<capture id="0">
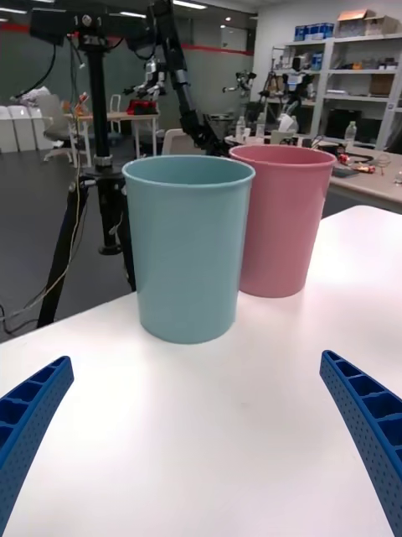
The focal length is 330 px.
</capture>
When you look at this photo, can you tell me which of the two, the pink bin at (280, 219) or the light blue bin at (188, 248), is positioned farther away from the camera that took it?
the pink bin
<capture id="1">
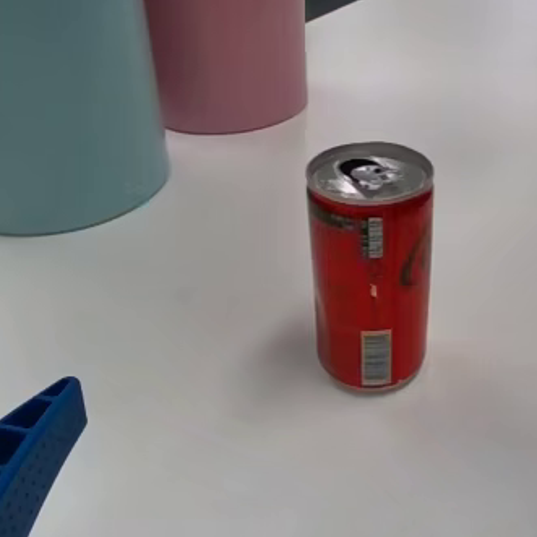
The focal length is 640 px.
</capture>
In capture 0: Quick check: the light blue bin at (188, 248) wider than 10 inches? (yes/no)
no
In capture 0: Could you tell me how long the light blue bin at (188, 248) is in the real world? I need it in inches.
10.6 inches
